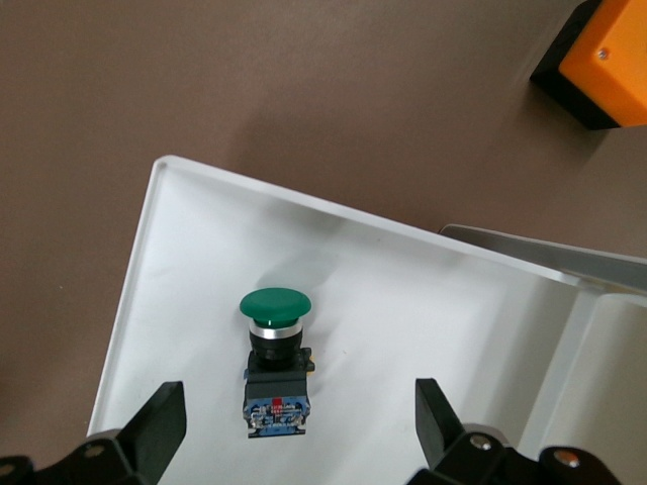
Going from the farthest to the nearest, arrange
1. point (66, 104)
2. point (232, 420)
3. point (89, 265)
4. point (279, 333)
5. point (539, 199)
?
point (539, 199)
point (89, 265)
point (66, 104)
point (232, 420)
point (279, 333)

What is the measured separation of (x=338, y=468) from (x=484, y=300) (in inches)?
6.17

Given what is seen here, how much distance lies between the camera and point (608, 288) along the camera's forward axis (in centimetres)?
17.1

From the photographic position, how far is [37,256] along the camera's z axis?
28.4 centimetres

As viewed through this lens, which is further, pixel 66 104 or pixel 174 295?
pixel 66 104

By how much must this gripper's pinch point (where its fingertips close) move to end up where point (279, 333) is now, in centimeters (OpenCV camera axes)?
(-1.4, -1.2, 4.6)

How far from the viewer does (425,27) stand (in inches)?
11.72

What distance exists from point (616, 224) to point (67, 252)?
0.463 m

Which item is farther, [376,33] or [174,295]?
[376,33]

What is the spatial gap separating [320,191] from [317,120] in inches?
2.11

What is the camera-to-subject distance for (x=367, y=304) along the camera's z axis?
0.253 m

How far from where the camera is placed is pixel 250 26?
27.9cm

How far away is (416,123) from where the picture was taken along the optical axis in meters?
0.310

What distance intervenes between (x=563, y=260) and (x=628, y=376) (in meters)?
0.058

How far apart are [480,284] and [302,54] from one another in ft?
0.683

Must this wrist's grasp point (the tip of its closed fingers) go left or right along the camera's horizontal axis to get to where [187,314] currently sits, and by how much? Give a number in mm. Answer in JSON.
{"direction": "left", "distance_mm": 70}

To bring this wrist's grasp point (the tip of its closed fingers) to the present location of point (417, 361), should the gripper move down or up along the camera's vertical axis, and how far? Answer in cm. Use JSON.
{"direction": "down", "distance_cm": 2.0}

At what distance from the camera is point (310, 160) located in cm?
30.2

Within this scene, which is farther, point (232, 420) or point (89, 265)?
point (89, 265)

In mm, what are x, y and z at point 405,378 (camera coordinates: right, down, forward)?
(55, 93, 269)

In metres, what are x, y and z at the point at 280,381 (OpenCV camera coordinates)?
(-0.025, 0.076, 0.216)

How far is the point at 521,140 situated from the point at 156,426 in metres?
0.330

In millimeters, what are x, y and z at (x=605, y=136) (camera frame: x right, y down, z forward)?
(242, -93, 336)

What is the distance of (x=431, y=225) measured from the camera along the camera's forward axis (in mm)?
327

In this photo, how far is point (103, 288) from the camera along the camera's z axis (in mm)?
295

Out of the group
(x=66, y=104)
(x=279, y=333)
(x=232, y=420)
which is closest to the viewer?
(x=279, y=333)

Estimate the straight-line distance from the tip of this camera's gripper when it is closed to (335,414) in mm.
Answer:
117
